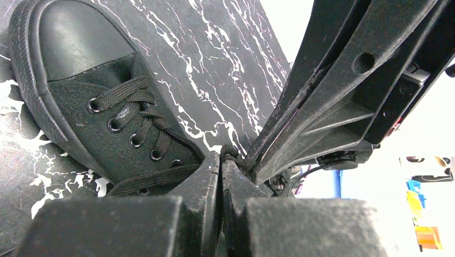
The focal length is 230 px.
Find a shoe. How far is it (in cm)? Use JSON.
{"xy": [100, 110], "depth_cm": 13.7}
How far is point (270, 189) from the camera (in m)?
0.384
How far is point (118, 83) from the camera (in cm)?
15.1
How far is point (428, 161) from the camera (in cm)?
236.0
